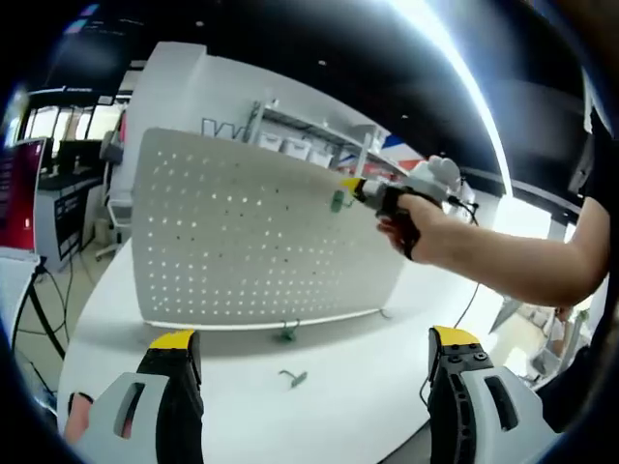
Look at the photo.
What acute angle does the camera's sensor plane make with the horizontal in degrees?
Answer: 77
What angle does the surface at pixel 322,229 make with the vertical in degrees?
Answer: 1
